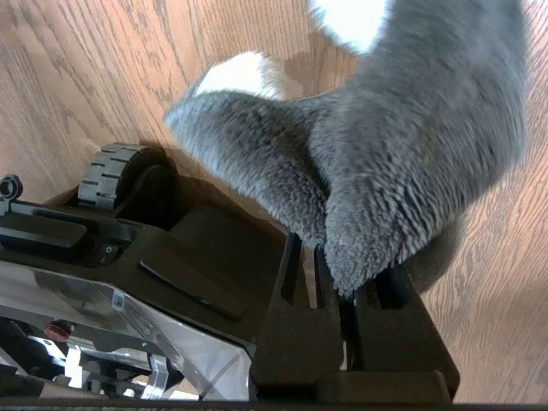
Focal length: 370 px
1. Work out how far the spot at column 319, row 68 is from the camera's viewpoint.
400 mm.
2. Which of these two is further from the camera: the spot at column 153, row 161, the spot at column 282, row 28?
The spot at column 153, row 161.
3. depth check: the spot at column 499, row 257 vs the spot at column 29, row 216, which is farther
The spot at column 499, row 257.
4. Tell me the distance from the viewpoint to the spot at column 194, row 53.
433 mm.
5. Distance from the spot at column 514, row 244 to the spot at column 499, row 257?
30 mm.
6. From the camera, how far is the spot at column 514, row 244?
475 mm.
